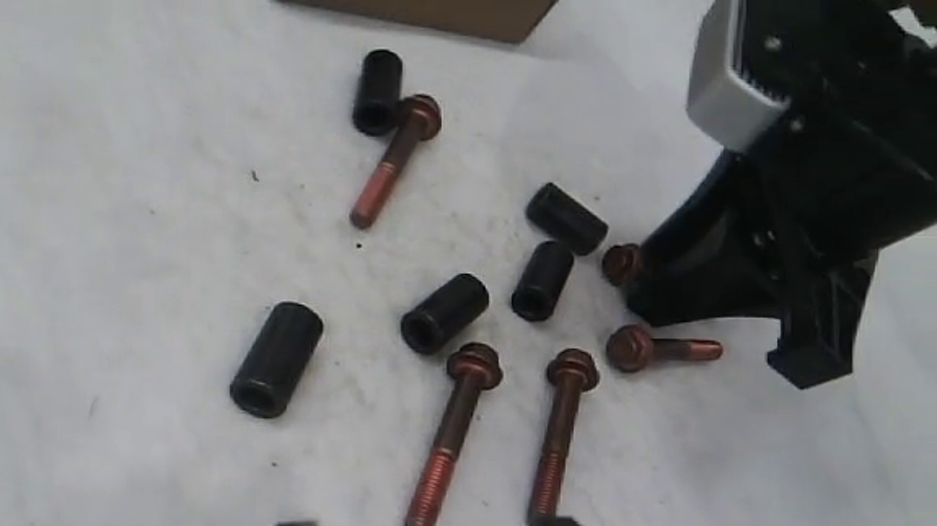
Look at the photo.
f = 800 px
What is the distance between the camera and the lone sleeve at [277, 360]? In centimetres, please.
23.4
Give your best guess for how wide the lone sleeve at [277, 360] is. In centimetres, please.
1.6
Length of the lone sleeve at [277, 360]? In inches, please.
1.5
